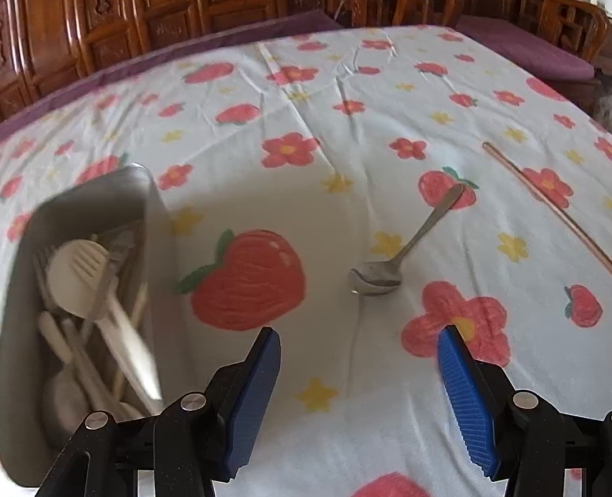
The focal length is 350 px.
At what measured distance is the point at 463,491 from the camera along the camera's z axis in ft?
0.428

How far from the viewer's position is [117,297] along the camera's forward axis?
0.213 metres

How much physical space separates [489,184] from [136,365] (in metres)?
0.292

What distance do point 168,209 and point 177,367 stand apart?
6.14 inches

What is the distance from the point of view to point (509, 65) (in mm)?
452

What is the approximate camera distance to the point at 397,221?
24.7cm

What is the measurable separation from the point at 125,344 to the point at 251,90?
0.341 m

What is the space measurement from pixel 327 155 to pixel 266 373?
235 mm

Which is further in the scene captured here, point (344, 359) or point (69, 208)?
point (69, 208)

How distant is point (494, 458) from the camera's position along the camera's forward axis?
59 mm

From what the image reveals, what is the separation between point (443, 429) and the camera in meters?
0.154

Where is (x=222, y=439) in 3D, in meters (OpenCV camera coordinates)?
(-0.021, 0.044, 0.071)

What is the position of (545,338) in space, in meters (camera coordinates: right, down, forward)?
(0.148, 0.058, 0.175)

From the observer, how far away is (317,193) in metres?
0.272

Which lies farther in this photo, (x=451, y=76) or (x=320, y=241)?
(x=451, y=76)

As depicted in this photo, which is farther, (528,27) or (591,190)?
(528,27)

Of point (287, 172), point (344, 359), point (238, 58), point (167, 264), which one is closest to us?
point (344, 359)

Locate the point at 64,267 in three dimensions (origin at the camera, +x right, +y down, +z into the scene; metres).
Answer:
(-0.176, 0.013, 0.207)

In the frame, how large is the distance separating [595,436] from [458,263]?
0.174 m

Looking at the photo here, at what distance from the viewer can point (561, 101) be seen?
37.4 cm

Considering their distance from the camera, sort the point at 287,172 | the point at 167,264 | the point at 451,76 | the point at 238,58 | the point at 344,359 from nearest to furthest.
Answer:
the point at 344,359 < the point at 167,264 < the point at 287,172 < the point at 451,76 < the point at 238,58

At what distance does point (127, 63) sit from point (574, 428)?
1266 millimetres

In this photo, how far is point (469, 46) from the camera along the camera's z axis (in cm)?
50.7
